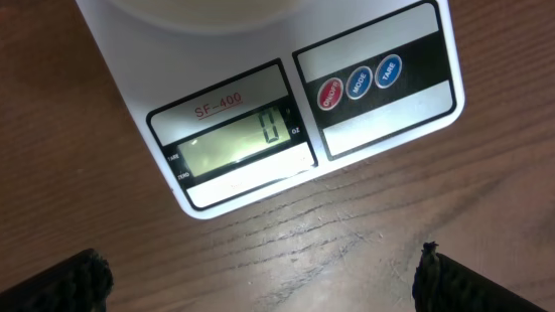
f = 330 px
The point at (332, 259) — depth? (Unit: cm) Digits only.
19.4

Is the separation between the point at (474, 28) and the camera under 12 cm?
No.

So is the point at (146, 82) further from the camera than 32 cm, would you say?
No.

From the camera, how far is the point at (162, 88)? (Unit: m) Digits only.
0.146

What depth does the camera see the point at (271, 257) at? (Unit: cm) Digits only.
19.2

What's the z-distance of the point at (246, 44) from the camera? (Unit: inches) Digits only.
5.7

